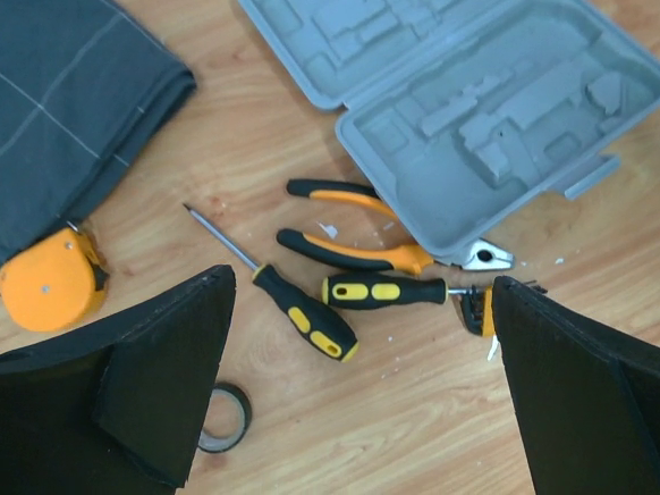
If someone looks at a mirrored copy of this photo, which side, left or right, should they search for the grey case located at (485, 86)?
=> left
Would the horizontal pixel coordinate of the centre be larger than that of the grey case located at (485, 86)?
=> no
